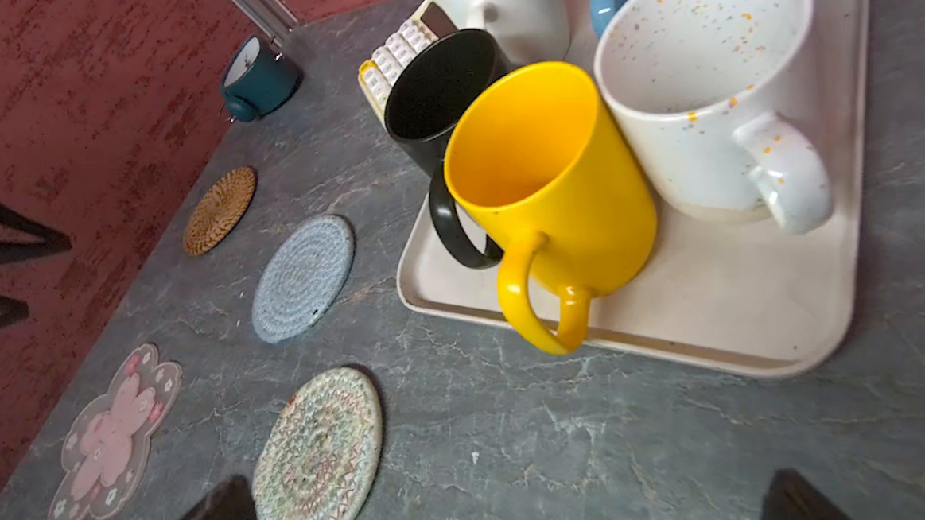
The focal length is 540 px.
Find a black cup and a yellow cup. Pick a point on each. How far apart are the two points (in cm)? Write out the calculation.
Black cup: at (460, 65), depth: about 34.1 cm
Yellow cup: at (518, 145), depth: about 29.3 cm
Offset across the image: about 6.3 cm
Depth offset = 34.1 - 29.3 = 4.8 cm
Straight-line distance = sqrt(offset across the image^2 + depth offset^2) = sqrt(6.3^2 + 4.8^2) = 7.9 cm
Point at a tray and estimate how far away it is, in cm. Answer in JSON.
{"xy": [741, 297], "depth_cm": 25.6}
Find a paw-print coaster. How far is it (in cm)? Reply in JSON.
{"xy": [105, 452], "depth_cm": 47.1}
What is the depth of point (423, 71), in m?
0.341
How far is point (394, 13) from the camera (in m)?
0.632
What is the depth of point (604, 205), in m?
0.243
